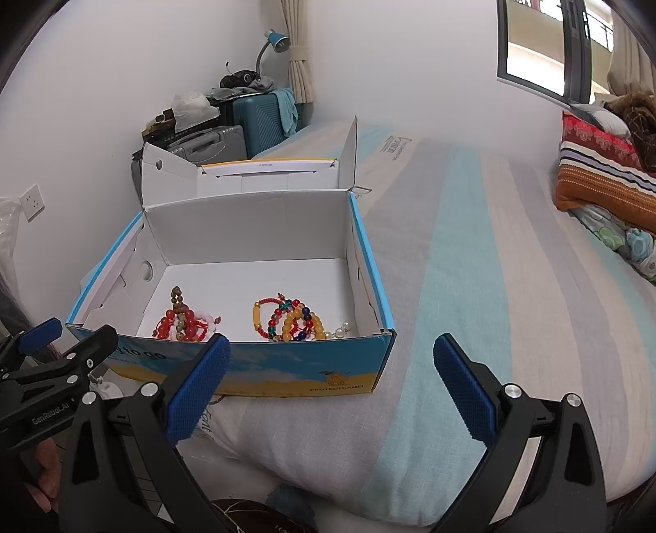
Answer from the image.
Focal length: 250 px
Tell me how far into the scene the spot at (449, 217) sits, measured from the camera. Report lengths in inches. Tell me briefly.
The spot at (449, 217) is at a depth of 21.2 in.
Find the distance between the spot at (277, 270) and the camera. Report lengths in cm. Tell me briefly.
Seen from the camera, the spot at (277, 270) lies at a depth of 38.2 cm.
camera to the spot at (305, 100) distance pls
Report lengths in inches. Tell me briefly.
In camera coordinates, the spot at (305, 100) has a depth of 42.8 in.
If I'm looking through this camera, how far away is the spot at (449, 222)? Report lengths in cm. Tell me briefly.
The depth of the spot at (449, 222) is 52.0 cm.
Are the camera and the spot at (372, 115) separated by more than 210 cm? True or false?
False.
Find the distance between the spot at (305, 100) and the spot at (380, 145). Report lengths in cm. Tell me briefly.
As the crow flies, the spot at (305, 100) to the spot at (380, 145) is 50.3 cm.
